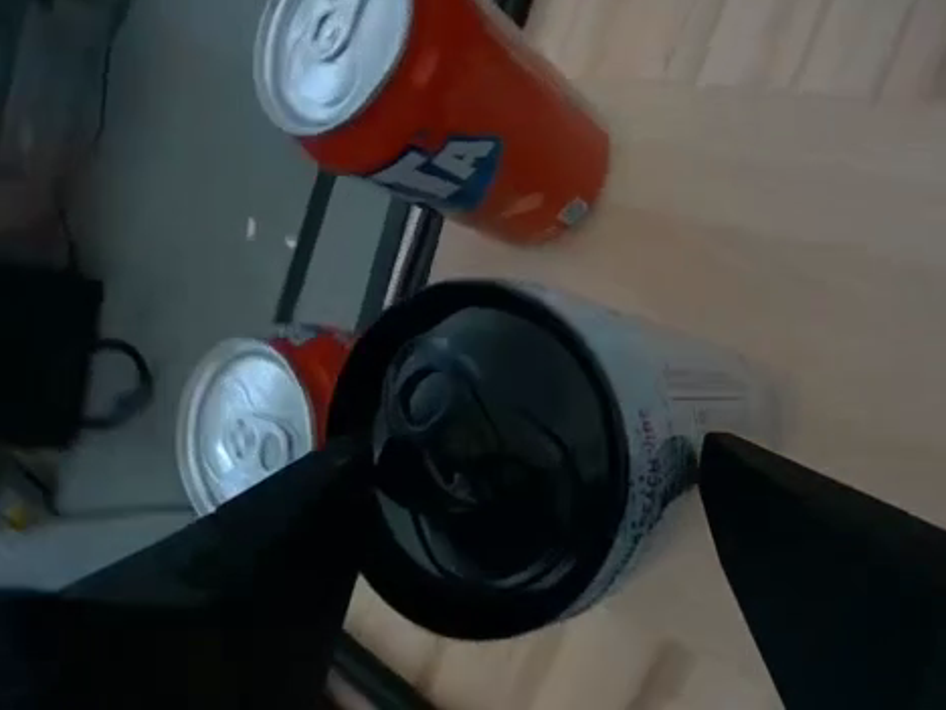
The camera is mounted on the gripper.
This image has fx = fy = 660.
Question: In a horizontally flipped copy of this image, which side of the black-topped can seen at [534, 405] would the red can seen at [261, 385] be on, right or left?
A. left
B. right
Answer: B

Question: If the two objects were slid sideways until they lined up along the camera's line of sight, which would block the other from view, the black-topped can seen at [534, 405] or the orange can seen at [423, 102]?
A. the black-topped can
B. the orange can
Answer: A

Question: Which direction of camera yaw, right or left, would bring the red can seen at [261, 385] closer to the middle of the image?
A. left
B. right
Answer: A

